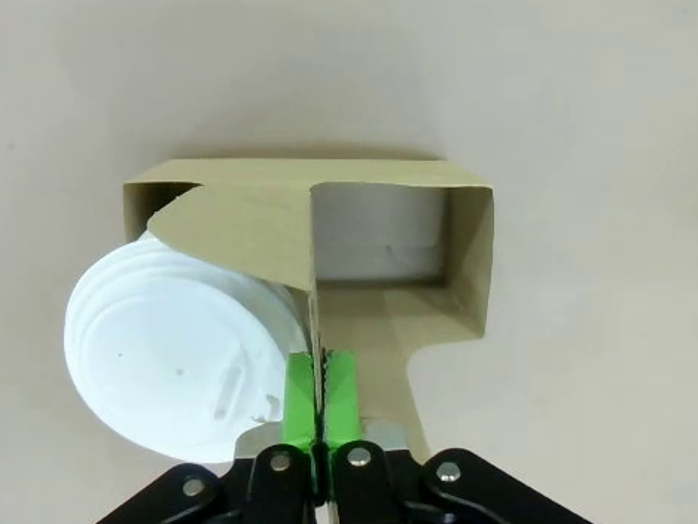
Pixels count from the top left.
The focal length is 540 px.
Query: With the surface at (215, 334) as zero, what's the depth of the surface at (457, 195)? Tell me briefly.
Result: Just about 0.166 m.
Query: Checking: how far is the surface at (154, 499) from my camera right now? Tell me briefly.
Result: Maybe 0.095 m.
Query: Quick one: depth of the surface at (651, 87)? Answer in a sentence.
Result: Its depth is about 0.332 m.
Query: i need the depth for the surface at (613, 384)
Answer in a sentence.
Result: It's about 0.400 m away.
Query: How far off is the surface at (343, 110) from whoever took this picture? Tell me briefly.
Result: 0.326 m or so.
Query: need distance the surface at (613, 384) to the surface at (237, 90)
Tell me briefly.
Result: 0.364 m or so.
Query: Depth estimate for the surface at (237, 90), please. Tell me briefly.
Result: Close to 0.318 m.
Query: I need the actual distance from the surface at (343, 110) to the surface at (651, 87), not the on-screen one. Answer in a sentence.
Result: The distance is about 0.224 m.
